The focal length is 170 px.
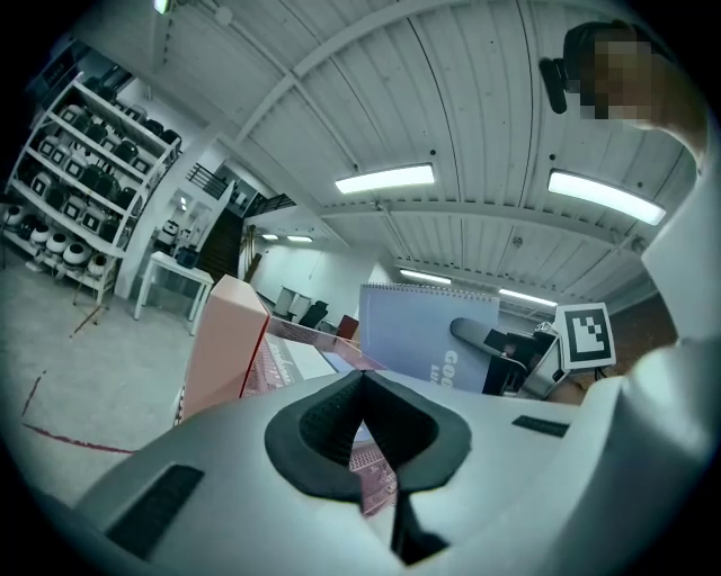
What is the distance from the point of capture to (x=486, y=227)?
203.9 cm

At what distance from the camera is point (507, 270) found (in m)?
2.65

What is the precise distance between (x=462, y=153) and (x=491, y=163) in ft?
1.02

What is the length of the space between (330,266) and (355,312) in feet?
4.69

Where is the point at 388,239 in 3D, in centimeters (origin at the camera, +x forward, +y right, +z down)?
(356.5, 58.0, -105.8)

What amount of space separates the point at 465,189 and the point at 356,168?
55.96 inches

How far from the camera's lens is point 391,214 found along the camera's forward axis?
2434 millimetres

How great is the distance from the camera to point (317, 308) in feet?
11.01

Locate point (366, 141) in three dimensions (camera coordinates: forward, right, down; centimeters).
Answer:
(156.2, 6.2, -165.6)

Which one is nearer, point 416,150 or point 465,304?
point 465,304

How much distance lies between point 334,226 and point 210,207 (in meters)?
4.95

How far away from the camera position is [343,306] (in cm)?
374.2

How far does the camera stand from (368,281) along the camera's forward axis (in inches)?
145.02

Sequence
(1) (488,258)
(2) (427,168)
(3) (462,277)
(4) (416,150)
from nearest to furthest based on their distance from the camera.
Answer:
1. (2) (427,168)
2. (4) (416,150)
3. (1) (488,258)
4. (3) (462,277)

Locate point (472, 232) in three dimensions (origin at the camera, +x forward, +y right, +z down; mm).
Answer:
(2266, 1704, -854)

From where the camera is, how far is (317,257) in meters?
4.56

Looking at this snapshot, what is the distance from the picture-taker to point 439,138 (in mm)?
1231

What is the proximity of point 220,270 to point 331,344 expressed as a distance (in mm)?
5921

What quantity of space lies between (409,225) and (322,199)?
172.5 centimetres

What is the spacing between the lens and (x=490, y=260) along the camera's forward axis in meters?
2.66

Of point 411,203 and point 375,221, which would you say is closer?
point 411,203

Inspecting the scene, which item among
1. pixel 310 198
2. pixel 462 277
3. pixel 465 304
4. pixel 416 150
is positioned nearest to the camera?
pixel 465 304

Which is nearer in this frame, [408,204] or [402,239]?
[408,204]
